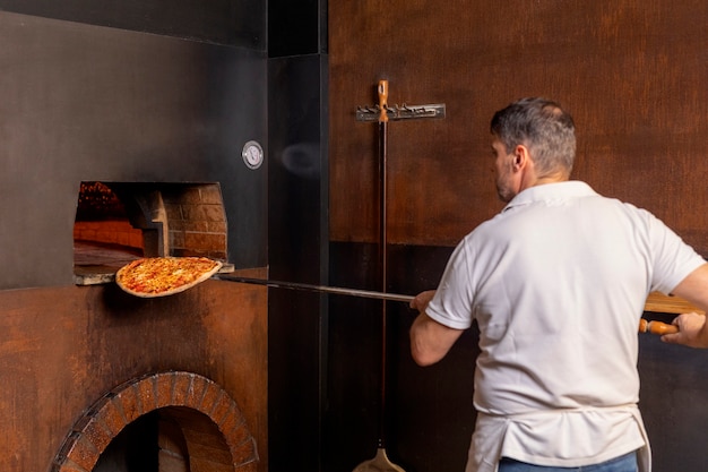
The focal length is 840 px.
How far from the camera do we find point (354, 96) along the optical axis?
375 centimetres

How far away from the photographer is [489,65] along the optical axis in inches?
132

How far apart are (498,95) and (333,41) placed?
2.87ft

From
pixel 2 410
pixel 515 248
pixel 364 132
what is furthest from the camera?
pixel 364 132

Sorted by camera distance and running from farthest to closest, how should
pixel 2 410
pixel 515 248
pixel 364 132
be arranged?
pixel 364 132
pixel 2 410
pixel 515 248

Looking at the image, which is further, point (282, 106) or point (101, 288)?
point (282, 106)

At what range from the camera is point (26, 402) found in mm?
3061

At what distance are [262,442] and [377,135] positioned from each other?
1.55 meters

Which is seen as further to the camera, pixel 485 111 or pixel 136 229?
pixel 136 229

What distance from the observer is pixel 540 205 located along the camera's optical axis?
6.47 ft

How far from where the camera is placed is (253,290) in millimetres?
3896

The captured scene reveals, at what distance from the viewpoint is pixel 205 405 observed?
3.66 metres

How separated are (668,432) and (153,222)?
2.37 metres

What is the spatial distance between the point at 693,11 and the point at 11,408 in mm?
2764

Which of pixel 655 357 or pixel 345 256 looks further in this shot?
pixel 345 256

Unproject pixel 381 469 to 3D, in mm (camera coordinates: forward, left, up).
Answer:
(3660, -121, -1015)

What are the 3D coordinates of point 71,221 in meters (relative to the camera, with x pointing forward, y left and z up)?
(3.12, 1.05, 0.05)

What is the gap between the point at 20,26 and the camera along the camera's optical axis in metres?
2.96

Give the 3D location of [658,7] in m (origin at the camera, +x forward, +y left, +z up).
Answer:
(2.95, -1.07, 0.80)

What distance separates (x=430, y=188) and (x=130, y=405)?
151 centimetres

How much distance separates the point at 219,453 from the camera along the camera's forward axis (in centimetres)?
388

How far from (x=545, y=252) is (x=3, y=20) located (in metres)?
2.08

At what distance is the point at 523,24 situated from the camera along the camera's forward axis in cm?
325
